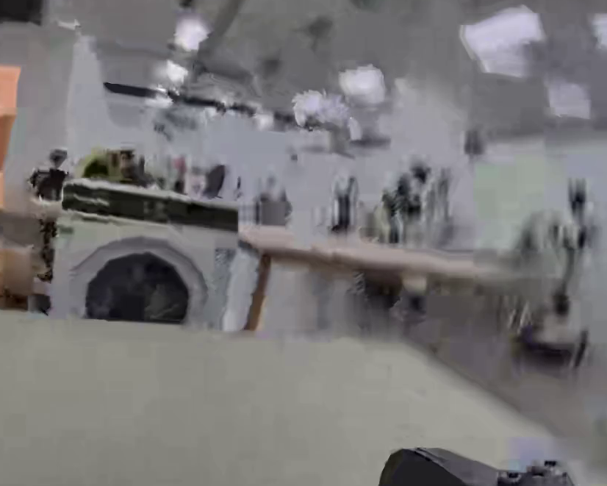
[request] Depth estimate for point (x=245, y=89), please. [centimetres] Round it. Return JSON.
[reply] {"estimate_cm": 811}
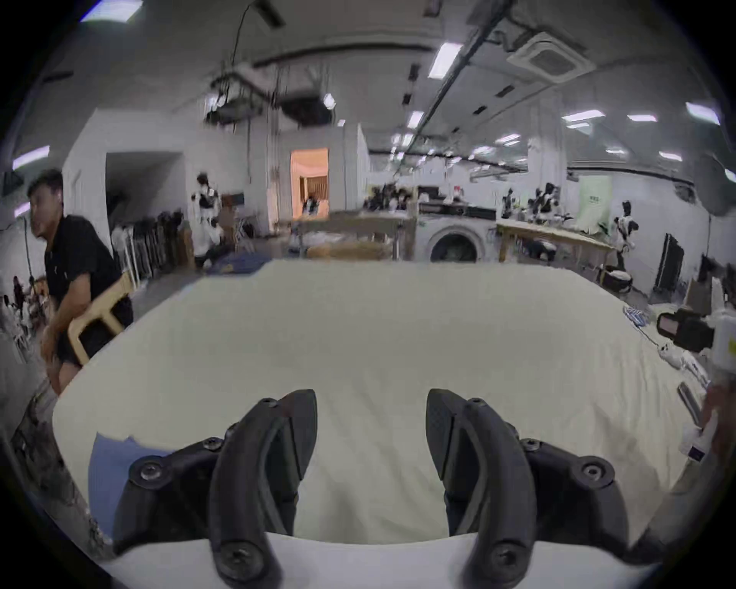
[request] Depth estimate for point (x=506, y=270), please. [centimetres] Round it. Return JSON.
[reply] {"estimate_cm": 90}
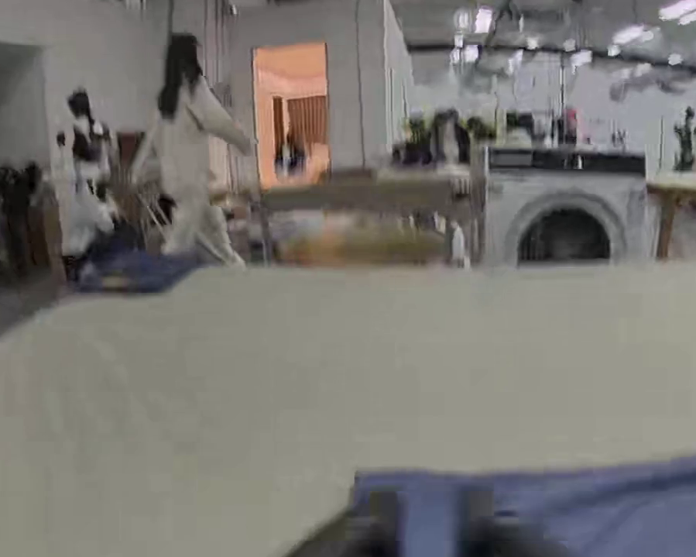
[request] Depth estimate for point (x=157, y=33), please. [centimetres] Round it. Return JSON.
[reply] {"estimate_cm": 539}
